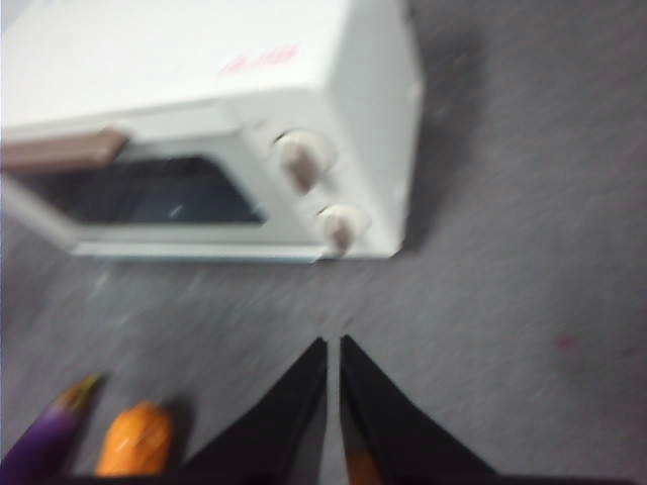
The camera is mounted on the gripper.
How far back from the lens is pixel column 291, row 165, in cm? Approx. 26.0 cm
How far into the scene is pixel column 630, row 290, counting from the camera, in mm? Approx. 320 mm
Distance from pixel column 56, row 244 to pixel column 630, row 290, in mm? Approx. 601 mm
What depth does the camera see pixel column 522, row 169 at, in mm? Approx. 405 mm
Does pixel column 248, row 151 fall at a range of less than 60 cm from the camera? Yep
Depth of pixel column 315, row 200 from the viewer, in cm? Approx. 31.7 cm
